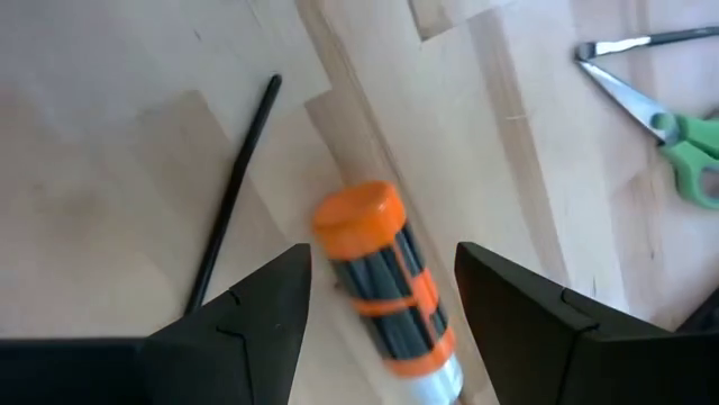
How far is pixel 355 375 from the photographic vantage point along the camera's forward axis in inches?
6.89

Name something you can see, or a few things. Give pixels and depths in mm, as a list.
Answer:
- small paint bottle (388,286): 135 mm
- thin dark brush (230,196): 134 mm

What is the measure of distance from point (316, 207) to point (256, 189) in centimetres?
2.5

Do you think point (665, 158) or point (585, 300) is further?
point (665, 158)

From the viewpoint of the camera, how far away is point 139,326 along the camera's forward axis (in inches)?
5.18

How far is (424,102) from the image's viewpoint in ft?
0.523

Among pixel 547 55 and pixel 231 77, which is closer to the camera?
pixel 231 77

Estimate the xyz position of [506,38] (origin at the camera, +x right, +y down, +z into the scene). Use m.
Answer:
(0.068, -0.075, 0.170)

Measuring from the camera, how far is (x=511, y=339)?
3.04 inches

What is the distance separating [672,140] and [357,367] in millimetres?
235

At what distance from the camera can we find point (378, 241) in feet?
0.429

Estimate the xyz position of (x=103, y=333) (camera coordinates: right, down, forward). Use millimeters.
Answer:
(-89, 46, 127)

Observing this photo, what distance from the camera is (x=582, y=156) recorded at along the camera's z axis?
20.6cm

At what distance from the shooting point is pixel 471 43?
0.163 metres

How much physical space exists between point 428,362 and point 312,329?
51mm

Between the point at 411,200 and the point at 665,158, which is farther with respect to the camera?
the point at 665,158

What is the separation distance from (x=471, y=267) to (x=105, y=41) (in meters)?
0.127

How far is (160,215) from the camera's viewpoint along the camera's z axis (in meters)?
0.127
